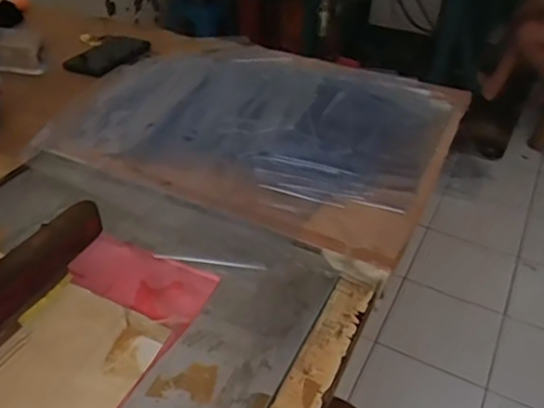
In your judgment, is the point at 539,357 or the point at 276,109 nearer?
the point at 276,109

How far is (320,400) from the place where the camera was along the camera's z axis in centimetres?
43.0

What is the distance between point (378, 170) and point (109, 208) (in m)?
0.324

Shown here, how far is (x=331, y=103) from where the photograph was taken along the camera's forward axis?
32.19 inches

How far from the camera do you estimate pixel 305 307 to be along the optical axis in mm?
495

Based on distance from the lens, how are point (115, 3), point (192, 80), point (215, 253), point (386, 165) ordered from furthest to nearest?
1. point (115, 3)
2. point (192, 80)
3. point (386, 165)
4. point (215, 253)

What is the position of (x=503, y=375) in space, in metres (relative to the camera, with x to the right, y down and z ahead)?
(0.646, 0.481, 1.616)

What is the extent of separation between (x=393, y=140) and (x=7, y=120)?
1.739 ft

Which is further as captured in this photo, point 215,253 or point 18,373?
point 215,253

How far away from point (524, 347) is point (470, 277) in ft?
0.988

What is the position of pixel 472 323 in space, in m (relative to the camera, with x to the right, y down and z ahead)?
(0.625, 0.376, 1.793)

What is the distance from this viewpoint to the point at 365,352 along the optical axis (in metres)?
1.618

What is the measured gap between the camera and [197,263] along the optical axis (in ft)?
1.752

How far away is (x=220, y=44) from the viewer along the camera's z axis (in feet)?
3.340

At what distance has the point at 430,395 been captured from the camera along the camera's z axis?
157.9 centimetres

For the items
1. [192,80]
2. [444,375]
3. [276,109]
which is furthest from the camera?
[444,375]

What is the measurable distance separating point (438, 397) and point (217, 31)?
6.586 feet

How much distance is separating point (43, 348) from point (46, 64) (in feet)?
1.878

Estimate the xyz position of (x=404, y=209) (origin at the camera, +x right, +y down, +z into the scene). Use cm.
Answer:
(14.4, 0.6, 61.6)

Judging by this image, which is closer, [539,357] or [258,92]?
[258,92]

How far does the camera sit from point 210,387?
1.393ft

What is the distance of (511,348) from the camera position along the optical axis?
5.663 ft

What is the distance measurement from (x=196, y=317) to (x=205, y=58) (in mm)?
590
